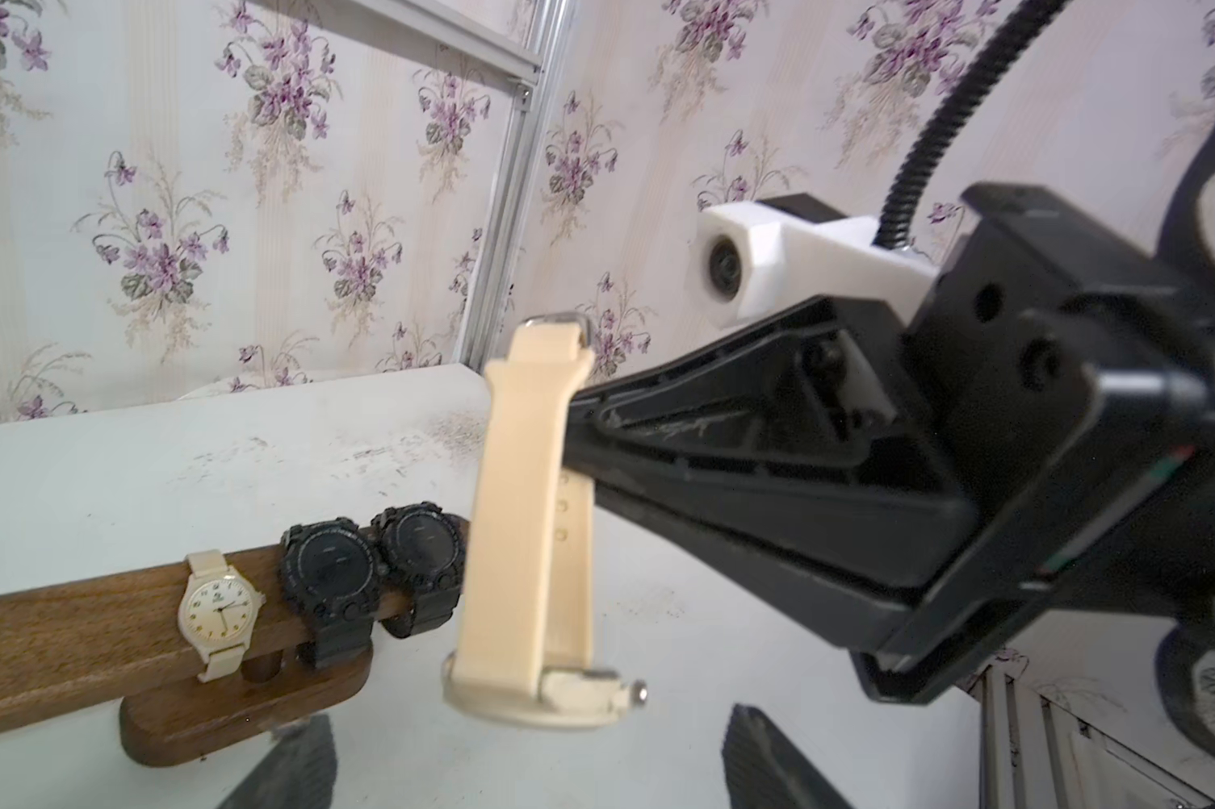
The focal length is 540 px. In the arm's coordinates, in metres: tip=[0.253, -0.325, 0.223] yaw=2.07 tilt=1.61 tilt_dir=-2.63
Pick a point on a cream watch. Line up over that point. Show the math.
Cream watch: at (527, 541)
Going straight down, the gripper lands: below the image
Offset right in the image ≈ -0.011 m
Offset up in the image ≈ 0.004 m
Image right, in the arm's axes = (cos(yaw), sin(yaw)) = (cos(2.07), sin(2.07)) = (-0.479, 0.878)
Image up, in the arm's axes = (-sin(yaw), cos(yaw)) = (-0.878, -0.479)
Move = offset right · image right + offset up · image up = -0.011 · (-0.479, 0.878) + 0.004 · (-0.878, -0.479) = (0.002, -0.012) m
Goal = tip + move = (0.253, -0.325) + (0.002, -0.012) = (0.255, -0.337) m
Length of the move = √(0.002² + (-0.012)²) = 0.012 m
Lined up before moving (within 0.02 m)? 0.012 < 0.02, so yes
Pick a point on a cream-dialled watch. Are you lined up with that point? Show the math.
Cream-dialled watch: at (222, 608)
Going straight down, the gripper lands: below the image
Offset right in the image ≈ -0.114 m
Offset up in the image ≈ 0.128 m
Image right, in the arm's axes = (cos(yaw), sin(yaw)) = (cos(2.07), sin(2.07)) = (-0.479, 0.878)
Image up, in the arm's axes = (-sin(yaw), cos(yaw)) = (-0.878, -0.479)
Move = offset right · image right + offset up · image up = -0.114 · (-0.479, 0.878) + 0.128 · (-0.878, -0.479) = (-0.058, -0.161) m
Goal = tip + move = (0.253, -0.325) + (-0.058, -0.161) = (0.195, -0.486) m
Length of the move = √((-0.058)² + (-0.161)²) = 0.171 m
Lined up (within 0.02 m)? 0.171 ≥ 0.02, so no
